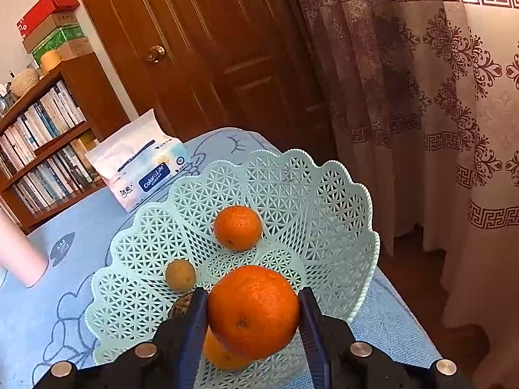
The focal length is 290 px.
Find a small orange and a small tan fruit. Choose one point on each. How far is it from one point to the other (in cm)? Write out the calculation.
Small orange: pixel (236, 224), depth ~ 22.9 cm
Small tan fruit: pixel (179, 272), depth ~ 22.9 cm
Offset across the image ~ 6.2 cm
Depth offset = 22.9 - 22.9 = 0.0 cm
Distance = sqrt(offset across the image**2 + depth offset**2) = sqrt(6.2**2 + 0.0**2) = 6.2 cm
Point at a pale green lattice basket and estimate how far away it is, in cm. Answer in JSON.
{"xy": [320, 240], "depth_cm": 21.4}
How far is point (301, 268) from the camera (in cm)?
21.6
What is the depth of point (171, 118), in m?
1.154
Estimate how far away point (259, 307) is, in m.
0.104
